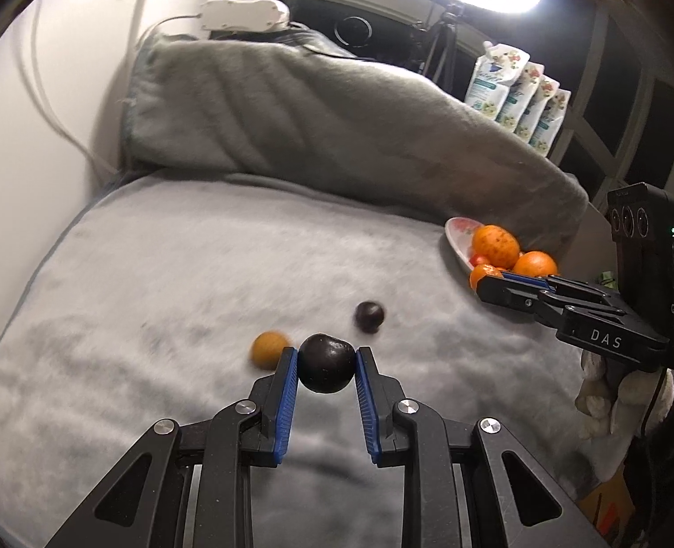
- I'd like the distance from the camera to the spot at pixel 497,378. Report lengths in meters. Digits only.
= 0.205
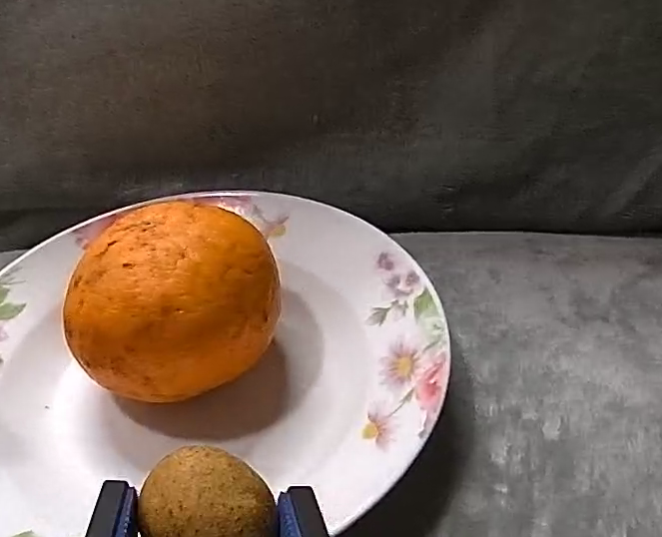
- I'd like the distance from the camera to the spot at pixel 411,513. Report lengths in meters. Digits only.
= 0.170
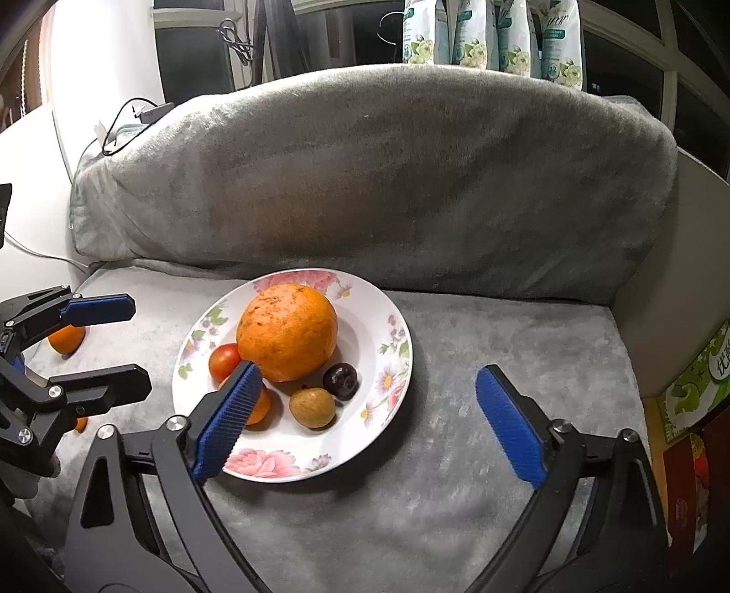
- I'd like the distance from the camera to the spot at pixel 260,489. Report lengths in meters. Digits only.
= 0.135
